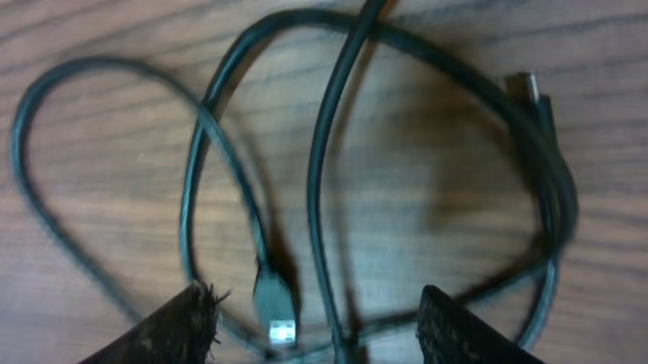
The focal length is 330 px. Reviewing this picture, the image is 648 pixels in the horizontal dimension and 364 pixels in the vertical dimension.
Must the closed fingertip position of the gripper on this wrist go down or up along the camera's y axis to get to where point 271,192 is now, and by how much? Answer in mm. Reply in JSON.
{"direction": "up", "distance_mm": 30}

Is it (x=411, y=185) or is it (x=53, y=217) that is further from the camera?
(x=53, y=217)

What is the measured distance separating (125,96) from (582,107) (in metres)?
0.15

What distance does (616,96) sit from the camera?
3.49 inches

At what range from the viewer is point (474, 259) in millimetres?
115

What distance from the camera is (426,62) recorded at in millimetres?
95

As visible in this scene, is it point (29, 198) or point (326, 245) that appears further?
point (29, 198)

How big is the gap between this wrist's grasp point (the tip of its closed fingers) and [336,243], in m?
0.03

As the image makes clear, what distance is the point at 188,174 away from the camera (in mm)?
125

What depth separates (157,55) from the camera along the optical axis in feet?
0.37

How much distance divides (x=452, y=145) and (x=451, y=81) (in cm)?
1.9

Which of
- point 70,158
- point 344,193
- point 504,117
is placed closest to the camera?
point 504,117

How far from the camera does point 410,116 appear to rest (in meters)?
0.10

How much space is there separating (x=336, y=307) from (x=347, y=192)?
0.05 meters

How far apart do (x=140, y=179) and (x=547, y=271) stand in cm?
15.5

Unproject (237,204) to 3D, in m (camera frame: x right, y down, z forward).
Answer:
(-0.032, 0.009, 0.128)

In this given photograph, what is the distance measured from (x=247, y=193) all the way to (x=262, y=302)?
0.05 metres

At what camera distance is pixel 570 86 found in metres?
0.09

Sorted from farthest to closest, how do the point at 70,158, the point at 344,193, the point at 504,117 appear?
the point at 70,158 > the point at 344,193 > the point at 504,117

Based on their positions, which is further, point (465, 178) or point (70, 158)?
point (70, 158)

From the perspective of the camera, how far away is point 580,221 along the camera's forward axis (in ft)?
0.34

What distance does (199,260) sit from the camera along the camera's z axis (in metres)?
0.14

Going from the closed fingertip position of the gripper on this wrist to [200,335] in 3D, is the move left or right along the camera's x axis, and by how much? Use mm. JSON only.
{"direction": "left", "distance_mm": 30}

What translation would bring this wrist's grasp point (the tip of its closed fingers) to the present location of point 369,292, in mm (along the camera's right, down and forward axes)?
(19, 10, 35)

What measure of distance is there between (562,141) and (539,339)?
0.251 ft

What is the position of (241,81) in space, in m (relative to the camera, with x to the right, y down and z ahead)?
(-0.026, -0.033, 0.109)

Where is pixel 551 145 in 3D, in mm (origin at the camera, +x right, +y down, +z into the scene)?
(67, -10, 95)
